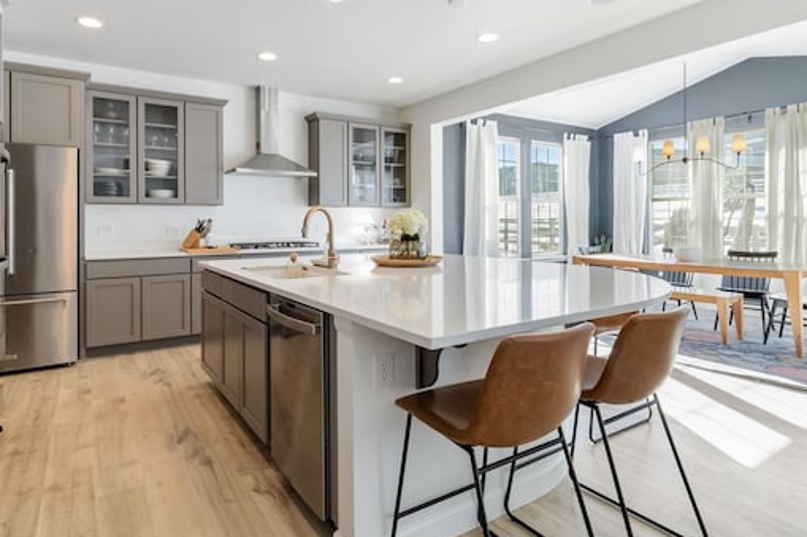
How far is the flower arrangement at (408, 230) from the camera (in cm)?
282.8
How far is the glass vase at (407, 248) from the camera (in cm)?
283.6
